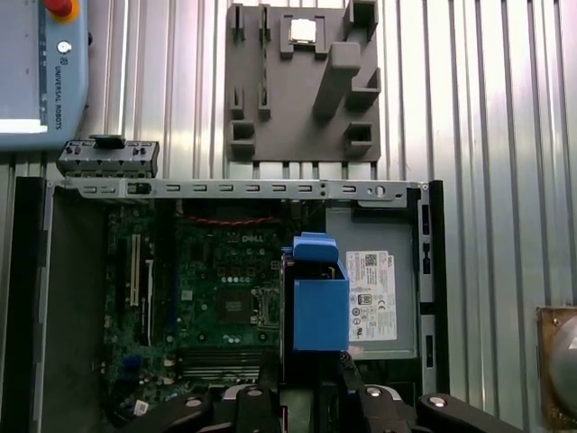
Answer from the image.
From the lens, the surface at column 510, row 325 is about 0.48 metres away.
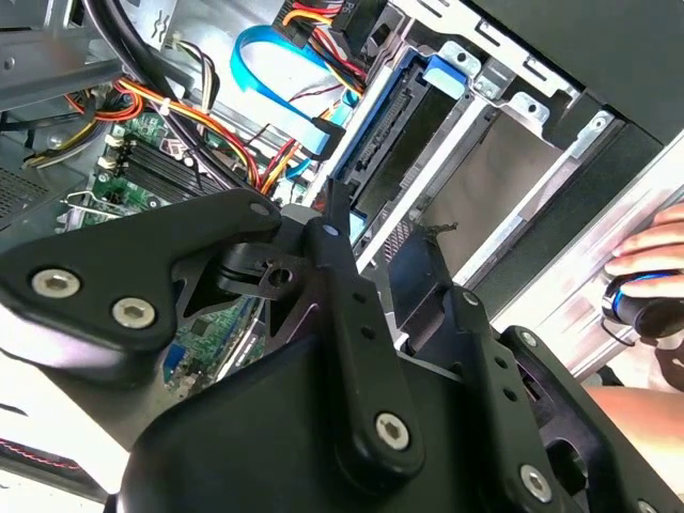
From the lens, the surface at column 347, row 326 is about 0.08 metres away.
